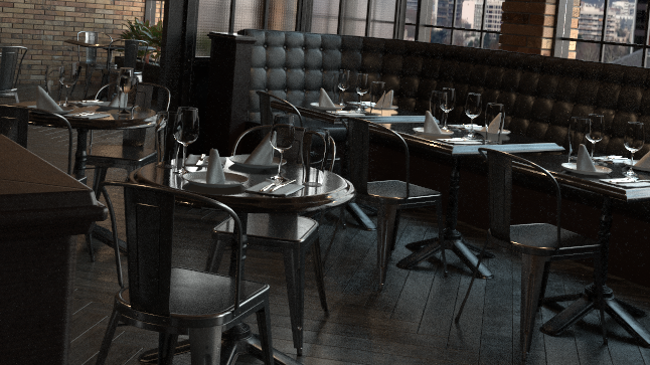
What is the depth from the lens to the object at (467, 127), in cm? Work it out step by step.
Edge pixels: (446, 128), (483, 127)
True size parallel to the image plane ≈ 22.8 cm
Size in the image = √((483 − 446)² + (128 − 127)²) = 37 px
Focal length ≈ 890 px
Distance = focal length × true size / size in the image = 890 × 22.8 / 37 = 548.4 cm
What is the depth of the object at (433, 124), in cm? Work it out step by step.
Edge pixels: (425, 111), (452, 135)
True size parallel to the image plane ≈ 20.3 cm
Size in the image = √((452 − 425)² + (135 − 111)²) = 36 px
Distance = focal length × true size / size in the image = 890 × 20.3 / 36 = 501.9 cm
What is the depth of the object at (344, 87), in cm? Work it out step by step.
Edge pixels: (345, 69), (342, 106)
True size parallel to the image plane ≈ 25.9 cm
Size in the image = √((345 − 342)² + (106 − 69)²) = 37 px
Distance = focal length × true size / size in the image = 890 × 25.9 / 37 = 623.0 cm
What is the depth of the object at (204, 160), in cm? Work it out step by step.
Edge pixels: (185, 162), (226, 161)
True size parallel to the image plane ≈ 16.5 cm
Size in the image = √((226 − 185)² + (162 − 161)²) = 41 px
Distance = focal length × true size / size in the image = 890 × 16.5 / 41 = 358.2 cm
